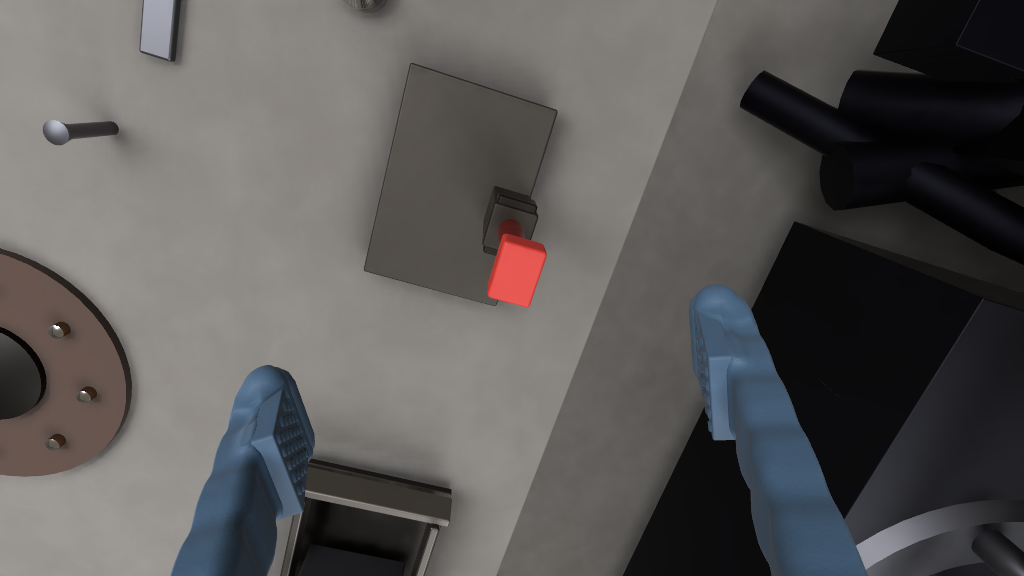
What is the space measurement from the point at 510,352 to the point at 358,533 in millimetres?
240

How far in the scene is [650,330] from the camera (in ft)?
3.735

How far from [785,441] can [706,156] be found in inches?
39.79

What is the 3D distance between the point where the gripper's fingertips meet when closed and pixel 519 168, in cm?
25.3

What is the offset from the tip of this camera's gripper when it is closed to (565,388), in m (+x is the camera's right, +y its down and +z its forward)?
(0.054, 0.066, 0.317)

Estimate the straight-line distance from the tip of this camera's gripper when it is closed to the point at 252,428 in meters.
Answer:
0.073

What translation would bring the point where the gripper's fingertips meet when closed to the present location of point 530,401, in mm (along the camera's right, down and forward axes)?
(22, 79, 320)

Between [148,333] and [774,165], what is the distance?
3.394 ft

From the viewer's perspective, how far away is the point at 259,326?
0.459 metres

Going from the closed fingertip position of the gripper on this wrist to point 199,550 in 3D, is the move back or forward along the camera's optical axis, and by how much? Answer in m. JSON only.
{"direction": "back", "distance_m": 0.072}

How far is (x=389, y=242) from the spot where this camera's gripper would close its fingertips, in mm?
264

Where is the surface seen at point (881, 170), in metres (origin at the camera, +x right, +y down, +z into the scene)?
(0.555, -0.176, 0.804)

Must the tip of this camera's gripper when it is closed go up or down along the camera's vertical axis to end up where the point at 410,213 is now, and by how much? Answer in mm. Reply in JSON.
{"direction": "up", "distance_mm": 83}

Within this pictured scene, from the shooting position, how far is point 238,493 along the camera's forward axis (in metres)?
0.119

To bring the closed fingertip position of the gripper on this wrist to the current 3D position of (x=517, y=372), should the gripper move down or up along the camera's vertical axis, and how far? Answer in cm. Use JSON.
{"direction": "down", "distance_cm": 5.0}

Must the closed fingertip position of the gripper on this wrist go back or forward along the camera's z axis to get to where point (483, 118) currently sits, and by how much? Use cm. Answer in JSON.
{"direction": "forward", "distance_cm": 21.2}

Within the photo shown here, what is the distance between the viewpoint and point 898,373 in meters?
0.717

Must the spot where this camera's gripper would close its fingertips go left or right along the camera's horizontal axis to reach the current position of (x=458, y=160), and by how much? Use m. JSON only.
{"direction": "left", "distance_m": 0.034}

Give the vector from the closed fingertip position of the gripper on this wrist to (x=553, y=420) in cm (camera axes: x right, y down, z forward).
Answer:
(4.4, 9.8, 32.8)

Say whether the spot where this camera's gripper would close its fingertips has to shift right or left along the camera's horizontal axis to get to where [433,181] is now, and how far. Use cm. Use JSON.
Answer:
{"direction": "left", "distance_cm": 5.4}
